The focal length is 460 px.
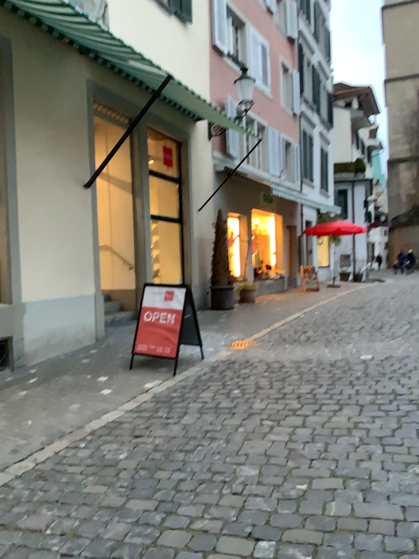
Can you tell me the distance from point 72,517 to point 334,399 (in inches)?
89.5

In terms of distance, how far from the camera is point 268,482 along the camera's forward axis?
2.62 m

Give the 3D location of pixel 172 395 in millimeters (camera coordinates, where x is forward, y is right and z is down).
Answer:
(4445, -348, 1172)

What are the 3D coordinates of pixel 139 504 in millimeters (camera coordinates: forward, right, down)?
(2531, -378, 1265)

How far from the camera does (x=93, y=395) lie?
4.57 metres

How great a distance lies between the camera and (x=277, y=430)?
3354mm

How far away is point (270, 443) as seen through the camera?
124 inches

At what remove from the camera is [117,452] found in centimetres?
325

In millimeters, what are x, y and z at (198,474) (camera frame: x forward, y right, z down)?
(2805, -61, 1216)

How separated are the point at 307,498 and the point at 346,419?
44.2 inches

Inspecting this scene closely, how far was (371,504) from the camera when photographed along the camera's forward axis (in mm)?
2285

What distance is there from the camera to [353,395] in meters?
3.92

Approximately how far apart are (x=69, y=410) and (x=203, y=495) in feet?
6.67

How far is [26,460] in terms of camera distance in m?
3.26

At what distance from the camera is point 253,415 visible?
3717 mm
